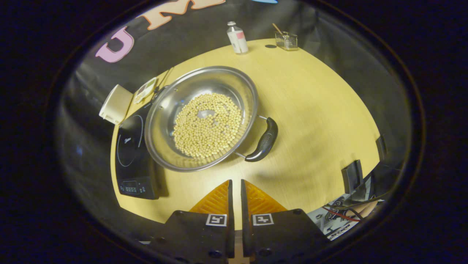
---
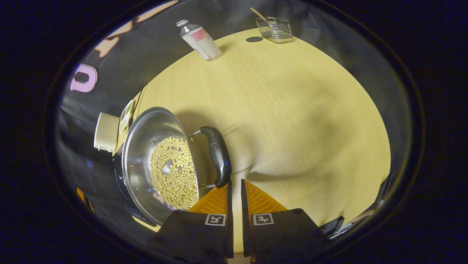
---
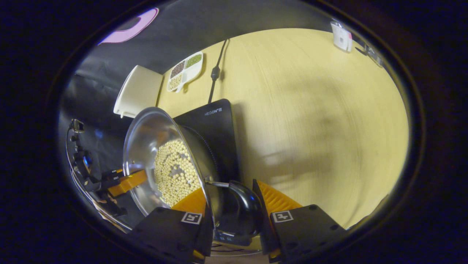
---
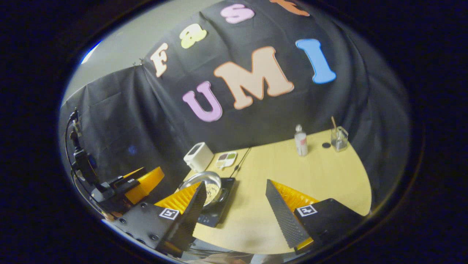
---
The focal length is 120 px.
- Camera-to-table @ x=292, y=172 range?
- 11.3 inches
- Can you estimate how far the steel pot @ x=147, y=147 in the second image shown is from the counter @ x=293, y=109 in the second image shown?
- 14.0 inches
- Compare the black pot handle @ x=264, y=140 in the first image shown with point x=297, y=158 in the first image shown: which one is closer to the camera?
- the black pot handle @ x=264, y=140 in the first image shown
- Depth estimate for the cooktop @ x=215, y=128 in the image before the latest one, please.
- 6.3 inches
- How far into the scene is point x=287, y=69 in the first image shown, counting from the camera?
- 12.2 inches
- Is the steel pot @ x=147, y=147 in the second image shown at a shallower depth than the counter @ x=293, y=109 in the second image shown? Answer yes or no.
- no
